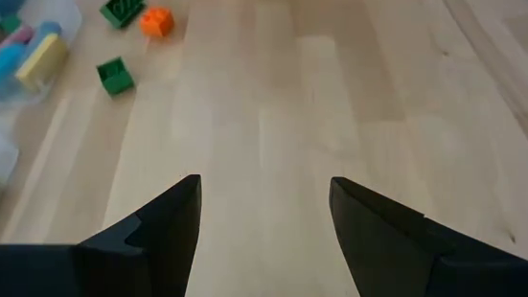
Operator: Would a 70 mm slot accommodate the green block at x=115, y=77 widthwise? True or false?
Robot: True.
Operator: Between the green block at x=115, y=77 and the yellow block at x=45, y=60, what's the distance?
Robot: About 10.7 cm apart.
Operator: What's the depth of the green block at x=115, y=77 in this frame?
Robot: Maybe 34.8 cm.
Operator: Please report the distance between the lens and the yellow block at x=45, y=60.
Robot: 37.9 cm from the camera.
